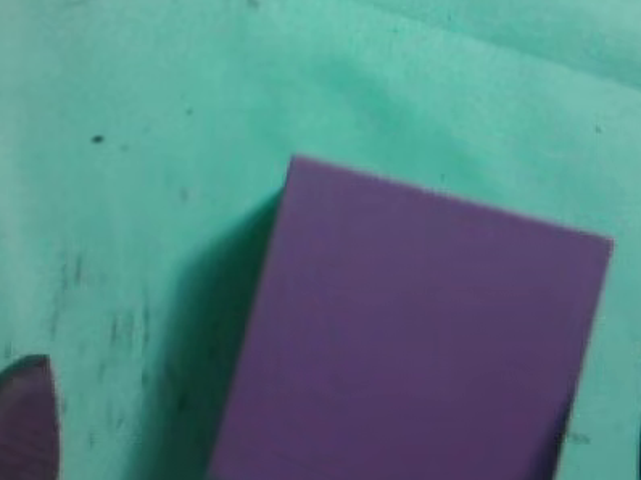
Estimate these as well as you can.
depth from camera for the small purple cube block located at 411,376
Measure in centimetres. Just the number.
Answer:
13.6
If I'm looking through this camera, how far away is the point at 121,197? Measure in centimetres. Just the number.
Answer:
19.7
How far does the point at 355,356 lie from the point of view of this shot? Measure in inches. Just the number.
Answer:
5.4
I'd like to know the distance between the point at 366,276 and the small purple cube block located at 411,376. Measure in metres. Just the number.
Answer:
0.019
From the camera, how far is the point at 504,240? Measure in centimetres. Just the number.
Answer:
13.5
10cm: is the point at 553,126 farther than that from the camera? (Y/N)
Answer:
Y
